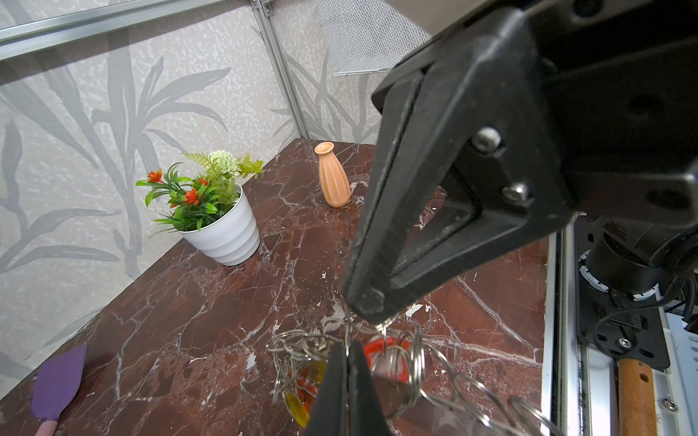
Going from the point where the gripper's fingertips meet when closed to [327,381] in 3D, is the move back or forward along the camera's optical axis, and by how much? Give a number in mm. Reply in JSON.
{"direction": "back", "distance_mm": 21}

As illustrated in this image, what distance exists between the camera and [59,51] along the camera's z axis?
15.94 inches

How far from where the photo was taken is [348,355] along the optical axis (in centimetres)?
8.4

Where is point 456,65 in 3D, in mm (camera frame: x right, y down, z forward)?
(29, -38, 65)

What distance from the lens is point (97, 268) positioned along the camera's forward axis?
49.6 centimetres

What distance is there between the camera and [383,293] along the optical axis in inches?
3.16

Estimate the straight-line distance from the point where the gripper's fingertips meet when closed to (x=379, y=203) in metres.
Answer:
0.058

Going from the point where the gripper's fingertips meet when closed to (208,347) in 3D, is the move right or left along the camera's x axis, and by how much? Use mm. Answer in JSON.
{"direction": "left", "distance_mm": 217}

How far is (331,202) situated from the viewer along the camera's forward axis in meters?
0.527

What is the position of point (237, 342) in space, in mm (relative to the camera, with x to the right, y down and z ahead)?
(-170, 181, 376)

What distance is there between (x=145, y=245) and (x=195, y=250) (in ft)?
0.380

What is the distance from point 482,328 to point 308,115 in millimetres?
757

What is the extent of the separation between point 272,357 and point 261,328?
5.0cm

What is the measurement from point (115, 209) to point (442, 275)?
2.170 ft

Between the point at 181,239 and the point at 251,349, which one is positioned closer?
the point at 251,349

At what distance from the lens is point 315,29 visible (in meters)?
0.639

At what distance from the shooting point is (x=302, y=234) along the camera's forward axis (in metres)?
0.509

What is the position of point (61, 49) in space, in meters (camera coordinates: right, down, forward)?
(-0.475, -0.260, 0.406)

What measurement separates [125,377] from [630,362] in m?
0.651

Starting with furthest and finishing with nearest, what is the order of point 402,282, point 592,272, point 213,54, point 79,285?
1. point 213,54
2. point 79,285
3. point 592,272
4. point 402,282

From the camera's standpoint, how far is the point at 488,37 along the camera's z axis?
6.0cm

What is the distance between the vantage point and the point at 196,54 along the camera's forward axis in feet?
1.871

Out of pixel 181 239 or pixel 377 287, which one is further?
pixel 181 239

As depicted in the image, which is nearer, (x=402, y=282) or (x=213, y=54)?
(x=402, y=282)

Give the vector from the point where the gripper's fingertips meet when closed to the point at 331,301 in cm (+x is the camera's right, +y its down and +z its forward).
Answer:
(-2.6, 7.5, 29.5)

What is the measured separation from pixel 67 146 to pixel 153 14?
278 mm

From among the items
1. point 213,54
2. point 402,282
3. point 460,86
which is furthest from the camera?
point 213,54
